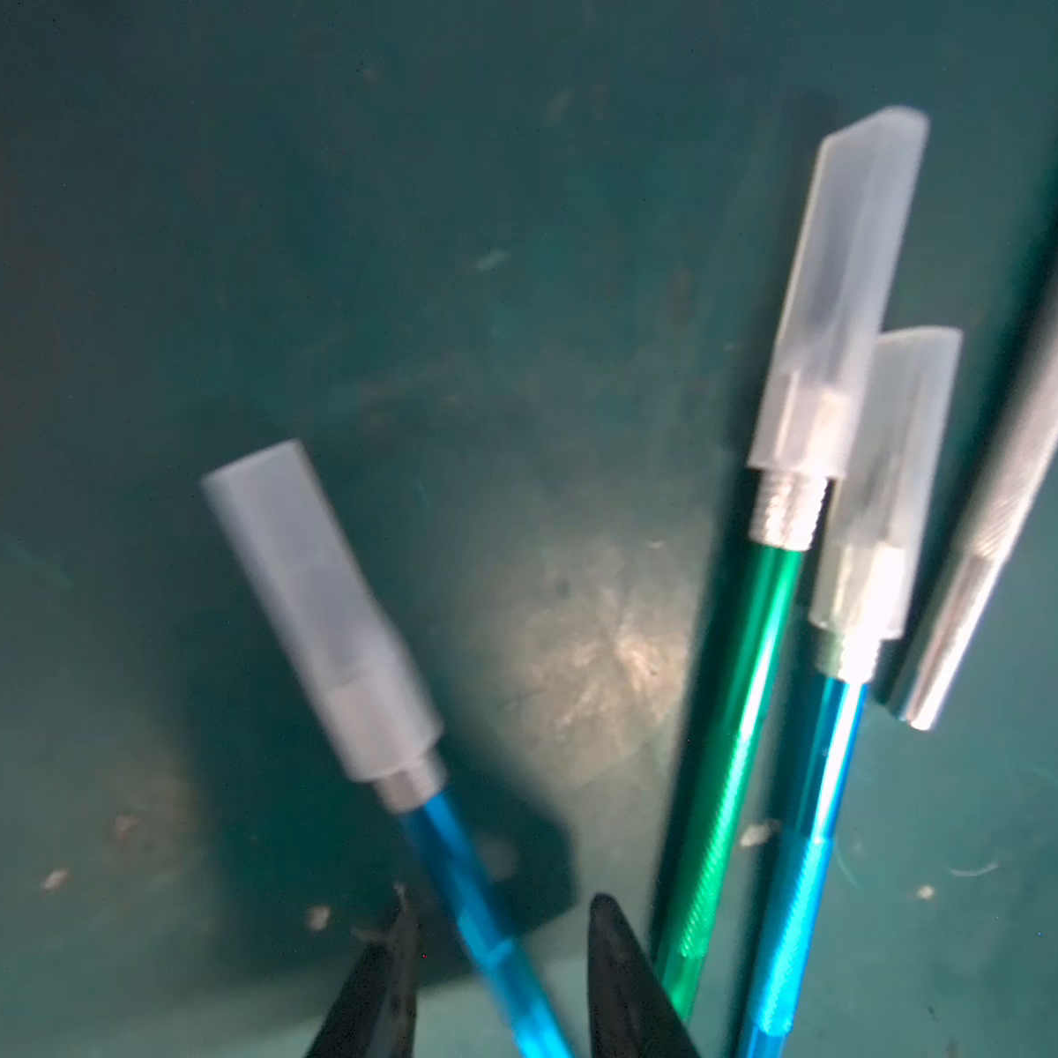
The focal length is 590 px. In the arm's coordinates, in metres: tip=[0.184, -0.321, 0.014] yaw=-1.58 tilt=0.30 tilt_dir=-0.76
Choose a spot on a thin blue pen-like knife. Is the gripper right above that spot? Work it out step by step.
Thin blue pen-like knife: at (448, 857)
Where the gripper would land: (503, 898)
Offset right in the picture ≈ -0.008 m
Offset up in the picture ≈ 0.009 m
Picture right, in the arm's axes = (cos(yaw), sin(yaw)) = (cos(-1.58), sin(-1.58)) = (-0.009, -1.000)
Picture up, in the arm's axes = (-sin(yaw), cos(yaw)) = (1.000, -0.009)
Move = offset right × picture right + offset up × picture up = -0.008 × (-0.009, -1.000) + 0.009 × (1.000, -0.009) = (0.009, 0.008) m
Goal = tip + move = (0.184, -0.321) + (0.009, 0.008) = (0.193, -0.313) m
Length of the move = √(0.009² + 0.008²) = 0.012 m
Lined up (within 0.02 m)? 0.012 < 0.02, so yes
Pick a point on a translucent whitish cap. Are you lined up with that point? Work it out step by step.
Translucent whitish cap: at (319, 614)
Where the gripper would land: (503, 898)
Offset right in the picture ≈ -0.024 m
Offset up in the picture ≈ 0.046 m
Picture right, in the arm's axes = (cos(yaw), sin(yaw)) = (cos(-1.58), sin(-1.58)) = (-0.009, -1.000)
Picture up, in the arm's axes = (-sin(yaw), cos(yaw)) = (1.000, -0.009)
Move = offset right × picture right + offset up × picture up = -0.024 × (-0.009, -1.000) + 0.046 × (1.000, -0.009) = (0.046, 0.024) m
Goal = tip + move = (0.184, -0.321) + (0.046, 0.024) = (0.230, -0.297) m
Length of the move = √(0.046² + 0.024²) = 0.052 m
Lined up (within 0.02 m)? 0.052 ≥ 0.02, so no
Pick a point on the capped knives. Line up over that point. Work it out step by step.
Capped knives: at (733, 733)
Where the gripper would land: (503, 898)
Offset right in the picture ≈ 0.037 m
Offset up in the picture ≈ 0.024 m
Picture right, in the arm's axes = (cos(yaw), sin(yaw)) = (cos(-1.58), sin(-1.58)) = (-0.009, -1.000)
Picture up, in the arm's axes = (-sin(yaw), cos(yaw)) = (1.000, -0.009)
Move = offset right × picture right + offset up × picture up = 0.037 × (-0.009, -1.000) + 0.024 × (1.000, -0.009) = (0.024, -0.037) m
Goal = tip + move = (0.184, -0.321) + (0.024, -0.037) = (0.208, -0.358) m
Length of the move = √(0.024² + (-0.037)²) = 0.044 m
Lined up to begin with (within 0.02 m)? 0.044 ≥ 0.02, so no
